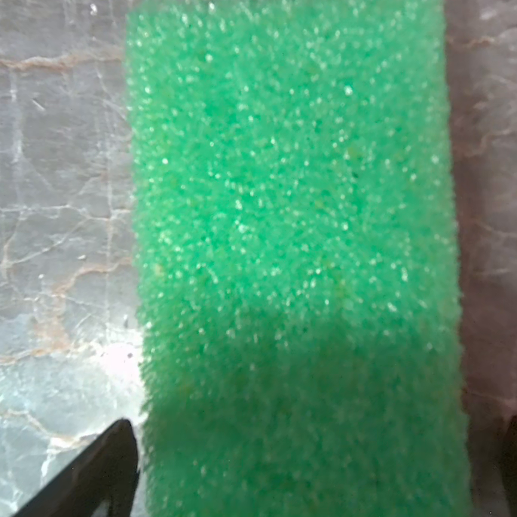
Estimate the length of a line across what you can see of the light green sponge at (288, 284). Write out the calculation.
Real span: about 6.6 cm
Endpoints: (139, 292), (458, 275)
Span in the image = sqrt((458 - 139)^2 + (292 - 275)^2) = 319 px
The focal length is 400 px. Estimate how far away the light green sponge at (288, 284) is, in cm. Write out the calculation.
Distance = focal length * real span / span in the image = 400 * 6.6 / 319 = 8.3 cm
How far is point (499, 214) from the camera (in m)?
0.10
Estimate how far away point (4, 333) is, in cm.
11.2
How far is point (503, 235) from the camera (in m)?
0.10
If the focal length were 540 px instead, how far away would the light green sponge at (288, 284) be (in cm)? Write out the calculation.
Distance = focal length * real span / span in the image = 540 * 6.6 / 319 = 11.2 cm
